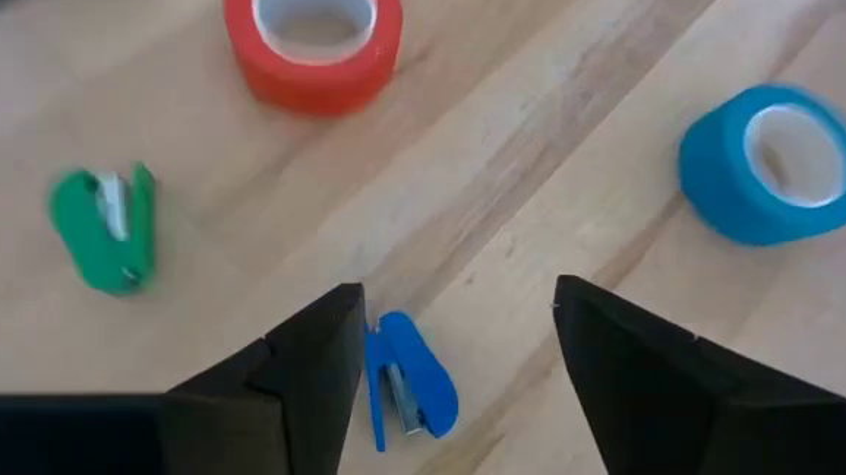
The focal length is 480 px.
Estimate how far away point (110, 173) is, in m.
0.17
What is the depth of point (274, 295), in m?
0.16
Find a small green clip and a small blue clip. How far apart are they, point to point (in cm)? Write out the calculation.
Small green clip: at (113, 255), depth: about 14.2 cm
Small blue clip: at (400, 352), depth: about 14.6 cm
Difference in the image plane: about 9.2 cm
Depth difference = 14.6 - 14.2 = 0.4 cm
Distance = sqrt(difference in the image plane^2 + depth difference^2) = sqrt(9.2^2 + 0.4^2) = 9.2 cm
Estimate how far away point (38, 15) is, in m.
0.18
